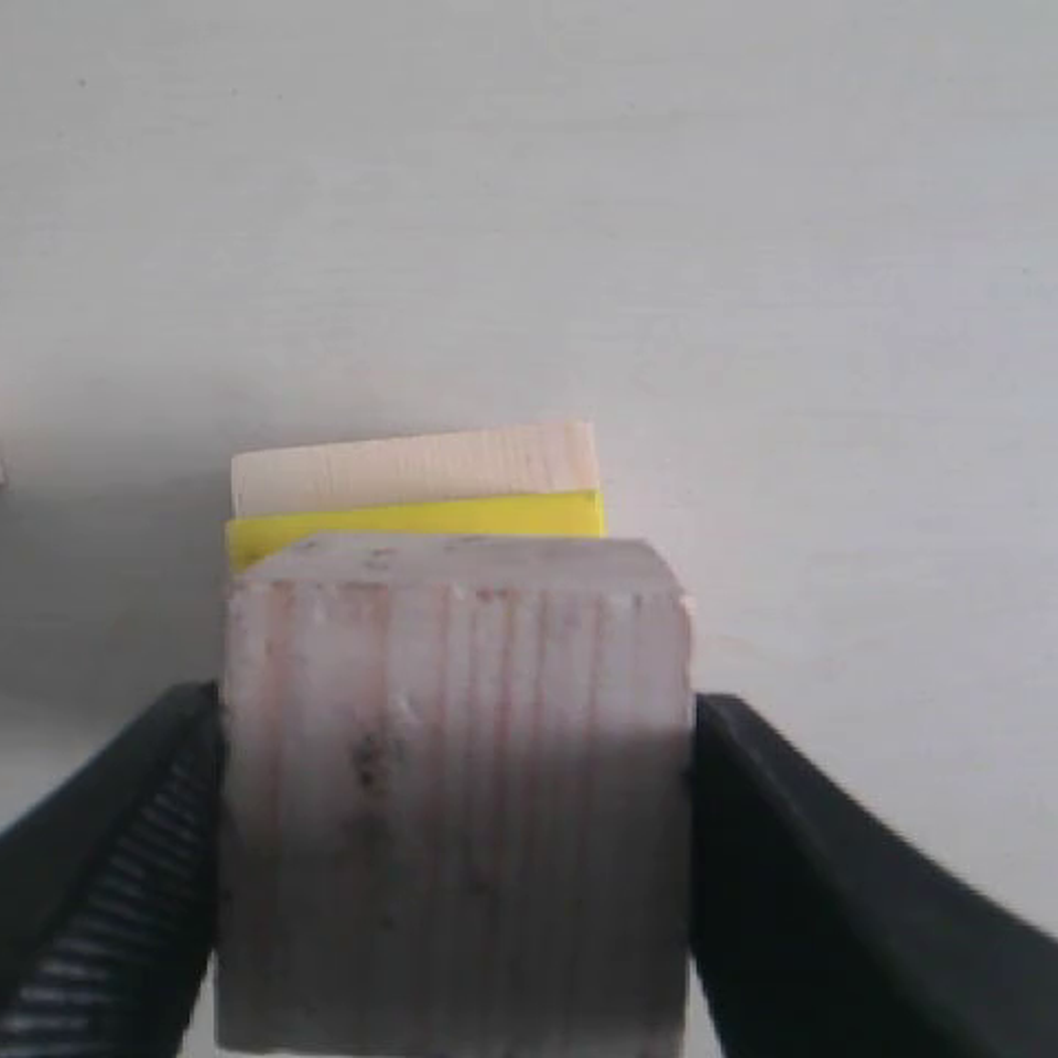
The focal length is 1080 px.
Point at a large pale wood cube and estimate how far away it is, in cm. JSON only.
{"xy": [461, 710], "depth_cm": 10.5}
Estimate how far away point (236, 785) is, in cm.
10.5
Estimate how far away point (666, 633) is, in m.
0.106
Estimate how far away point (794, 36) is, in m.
0.313
